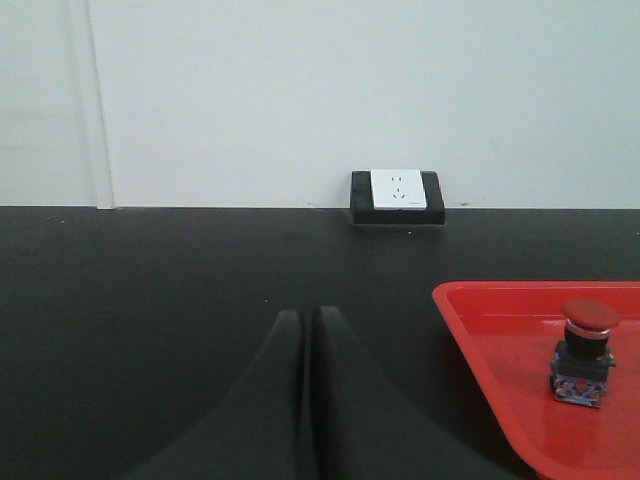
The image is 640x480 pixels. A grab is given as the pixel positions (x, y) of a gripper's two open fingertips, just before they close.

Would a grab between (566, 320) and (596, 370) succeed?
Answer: Yes

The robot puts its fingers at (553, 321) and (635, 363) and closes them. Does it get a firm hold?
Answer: Yes

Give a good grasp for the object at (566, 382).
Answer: [[541, 352], [638, 346]]

